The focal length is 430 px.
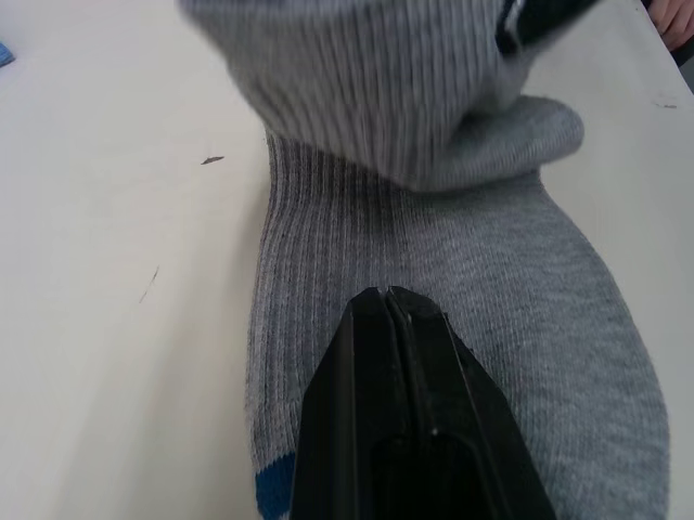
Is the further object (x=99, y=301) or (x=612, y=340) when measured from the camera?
(x=99, y=301)

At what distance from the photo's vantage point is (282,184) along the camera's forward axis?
117 mm

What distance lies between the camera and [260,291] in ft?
0.336

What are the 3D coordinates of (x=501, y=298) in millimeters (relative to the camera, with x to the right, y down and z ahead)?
(34, 9, 95)

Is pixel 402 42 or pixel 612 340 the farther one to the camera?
pixel 612 340

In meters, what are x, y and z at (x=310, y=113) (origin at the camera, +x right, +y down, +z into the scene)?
(-0.006, -0.026, 0.075)

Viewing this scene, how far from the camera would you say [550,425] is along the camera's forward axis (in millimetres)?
75

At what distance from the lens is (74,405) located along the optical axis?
94 millimetres

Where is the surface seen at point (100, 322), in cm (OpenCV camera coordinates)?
(-6.1, 1.6, 10.6)

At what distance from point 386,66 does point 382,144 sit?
2.4 cm

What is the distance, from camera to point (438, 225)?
0.107 m

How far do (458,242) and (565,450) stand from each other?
5.0 cm

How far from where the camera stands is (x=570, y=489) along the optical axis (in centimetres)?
6.8

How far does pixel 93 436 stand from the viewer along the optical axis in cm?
9.0

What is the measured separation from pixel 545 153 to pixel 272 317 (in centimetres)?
8.4

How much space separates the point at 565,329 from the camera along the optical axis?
0.088m

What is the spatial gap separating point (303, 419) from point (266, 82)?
0.054m

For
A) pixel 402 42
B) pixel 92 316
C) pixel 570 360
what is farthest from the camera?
pixel 92 316

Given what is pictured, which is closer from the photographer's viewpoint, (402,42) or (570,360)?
(402,42)

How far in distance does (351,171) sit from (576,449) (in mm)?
79

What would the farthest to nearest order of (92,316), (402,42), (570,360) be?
(92,316), (570,360), (402,42)

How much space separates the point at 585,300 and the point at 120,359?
0.346ft

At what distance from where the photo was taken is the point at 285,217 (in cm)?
11.4
